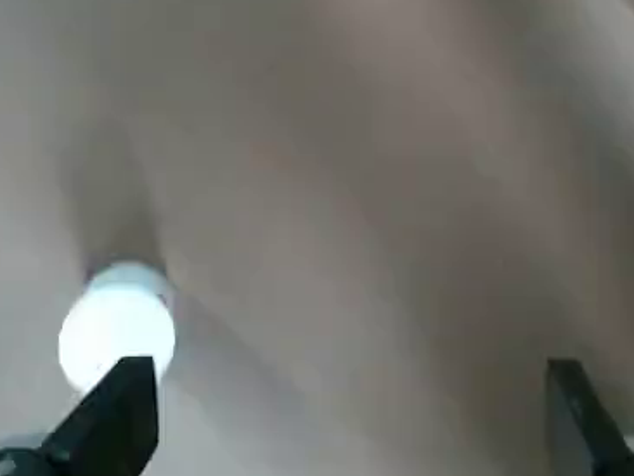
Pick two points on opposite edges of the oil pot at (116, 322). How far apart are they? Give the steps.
True span: about 6.3 cm
Opposite edges: (59, 331), (174, 321)
Apparent span = sqrt((174 - 59)^2 + (331 - 321)^2) = 115 px
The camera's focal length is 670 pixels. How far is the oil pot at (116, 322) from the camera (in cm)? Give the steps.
Depth = focal length * true span / apparent span = 670 * 6.3 / 115 = 36.7 cm
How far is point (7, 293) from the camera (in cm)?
49.7
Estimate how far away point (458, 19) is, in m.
0.65
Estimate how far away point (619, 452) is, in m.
0.11
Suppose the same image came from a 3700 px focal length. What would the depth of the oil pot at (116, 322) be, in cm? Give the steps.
Depth = focal length * true span / apparent span = 3700 * 6.3 / 115 = 202.7 cm
